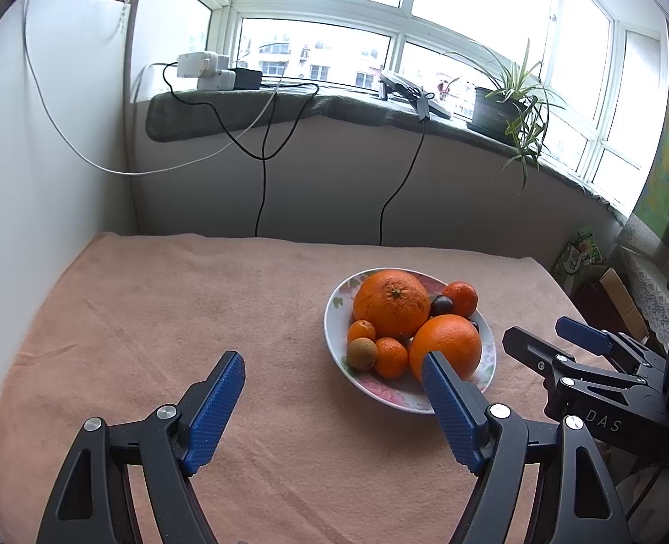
Comparing the spot at (339, 403) with the spot at (178, 444), the nearer to the camera is the spot at (178, 444).
The spot at (270, 412) is at a depth of 201mm.
From where the picture was taken, the spot at (141, 206) is about 455mm away.
Measured in 3D, the distance from the spot at (178, 444) to the spot at (141, 206) is 551mm.
In this image, the depth of the spot at (370, 315) is roughly 247mm.
A straight line from the spot at (339, 263) to the spot at (420, 457) would be 253mm long.
From where the picture was taken, the spot at (339, 263) is about 369mm away.
From where the picture was taken, the spot at (420, 457) is about 182mm away.
